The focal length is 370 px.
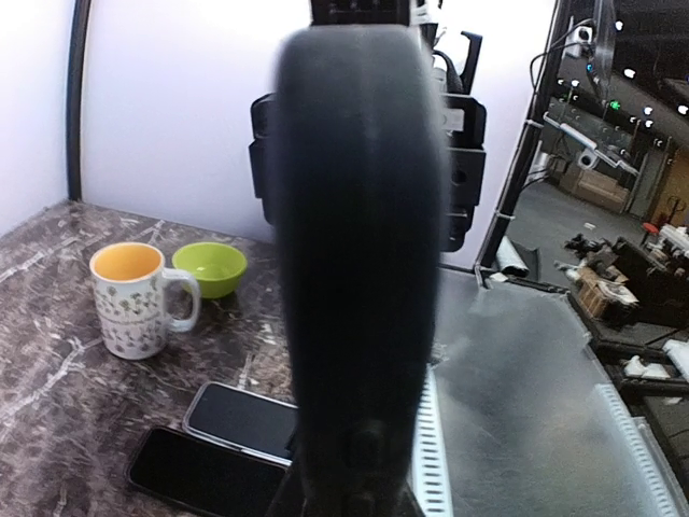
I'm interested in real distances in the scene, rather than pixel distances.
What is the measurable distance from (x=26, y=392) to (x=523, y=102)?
922mm

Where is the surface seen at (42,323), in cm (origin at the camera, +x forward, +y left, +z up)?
(39.2, 40.3, -8.7)

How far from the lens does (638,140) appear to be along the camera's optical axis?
14.044 feet

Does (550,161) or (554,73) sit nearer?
(554,73)

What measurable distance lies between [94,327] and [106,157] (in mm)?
536

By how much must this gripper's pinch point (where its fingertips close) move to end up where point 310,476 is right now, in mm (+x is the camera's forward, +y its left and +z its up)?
(-36, 7, 17)

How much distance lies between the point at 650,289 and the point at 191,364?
11.905 ft

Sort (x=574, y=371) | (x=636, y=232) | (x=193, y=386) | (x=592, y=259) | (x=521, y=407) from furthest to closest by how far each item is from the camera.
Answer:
(x=636, y=232)
(x=592, y=259)
(x=574, y=371)
(x=521, y=407)
(x=193, y=386)

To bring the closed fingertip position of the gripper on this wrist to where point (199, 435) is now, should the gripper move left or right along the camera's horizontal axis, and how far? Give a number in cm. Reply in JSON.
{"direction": "left", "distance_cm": 13.7}

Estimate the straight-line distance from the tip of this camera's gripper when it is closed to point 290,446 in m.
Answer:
0.281

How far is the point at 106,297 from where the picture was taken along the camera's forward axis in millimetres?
342

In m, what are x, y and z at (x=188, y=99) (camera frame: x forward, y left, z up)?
(0.688, 0.309, 0.337)

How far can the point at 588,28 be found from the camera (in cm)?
49.6

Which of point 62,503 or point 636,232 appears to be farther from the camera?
point 636,232

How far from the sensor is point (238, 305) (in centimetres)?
54.0

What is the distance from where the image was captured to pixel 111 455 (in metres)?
0.281

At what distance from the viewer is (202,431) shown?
0.325 m

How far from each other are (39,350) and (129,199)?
1.768ft

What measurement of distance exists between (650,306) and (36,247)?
401.9cm

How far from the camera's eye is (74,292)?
0.467 metres

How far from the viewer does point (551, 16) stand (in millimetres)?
533

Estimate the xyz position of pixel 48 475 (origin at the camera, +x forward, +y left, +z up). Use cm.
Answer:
(23.4, 27.1, -20.4)

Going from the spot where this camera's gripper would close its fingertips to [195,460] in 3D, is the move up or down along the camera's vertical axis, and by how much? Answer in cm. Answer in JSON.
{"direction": "down", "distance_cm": 13.5}

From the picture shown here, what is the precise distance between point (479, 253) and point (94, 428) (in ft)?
2.546

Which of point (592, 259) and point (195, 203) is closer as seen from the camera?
point (195, 203)

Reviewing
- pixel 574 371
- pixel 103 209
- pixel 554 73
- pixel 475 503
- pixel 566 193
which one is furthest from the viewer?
pixel 566 193

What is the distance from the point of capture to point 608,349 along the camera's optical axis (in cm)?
59.0
